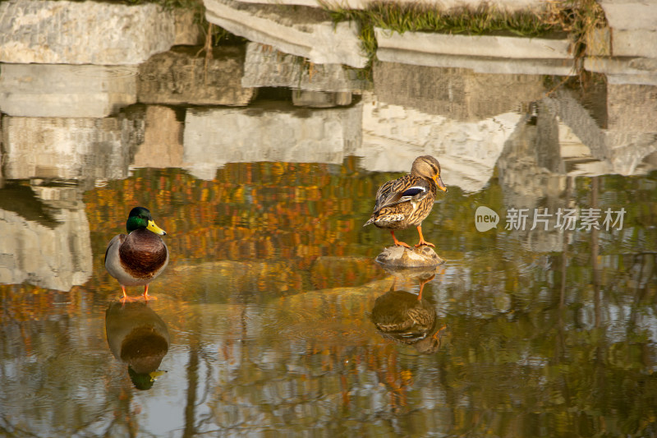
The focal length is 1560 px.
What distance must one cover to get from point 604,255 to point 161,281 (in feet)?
10.4

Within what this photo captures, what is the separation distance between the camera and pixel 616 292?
10.0 meters

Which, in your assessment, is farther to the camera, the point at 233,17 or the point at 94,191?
the point at 233,17

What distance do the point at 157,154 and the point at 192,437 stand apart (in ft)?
28.4

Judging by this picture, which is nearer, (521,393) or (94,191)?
(521,393)

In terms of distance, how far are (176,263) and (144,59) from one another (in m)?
11.4

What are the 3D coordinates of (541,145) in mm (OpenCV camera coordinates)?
(2107, -731, 15445)

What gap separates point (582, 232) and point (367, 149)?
4.26m

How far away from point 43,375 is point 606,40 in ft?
42.7

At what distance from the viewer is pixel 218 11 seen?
23844 millimetres

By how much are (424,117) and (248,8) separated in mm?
6744

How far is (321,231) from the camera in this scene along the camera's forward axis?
481 inches

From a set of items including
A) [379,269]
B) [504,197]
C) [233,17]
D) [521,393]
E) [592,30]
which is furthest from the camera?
[233,17]

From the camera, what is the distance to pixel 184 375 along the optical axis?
812 centimetres

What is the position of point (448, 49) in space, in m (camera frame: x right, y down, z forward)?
(1.64, -2.30, 21.25)

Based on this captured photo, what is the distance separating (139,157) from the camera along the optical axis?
50.3 ft

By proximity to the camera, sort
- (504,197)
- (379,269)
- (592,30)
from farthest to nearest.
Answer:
(592,30)
(504,197)
(379,269)

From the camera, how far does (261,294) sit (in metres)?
10.1

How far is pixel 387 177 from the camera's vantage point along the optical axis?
14203 millimetres

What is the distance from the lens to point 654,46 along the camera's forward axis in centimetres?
1930

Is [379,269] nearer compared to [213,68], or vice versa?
[379,269]

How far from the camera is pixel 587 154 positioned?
595 inches

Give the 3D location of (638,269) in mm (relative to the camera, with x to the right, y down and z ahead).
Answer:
(2117, 342, 10664)
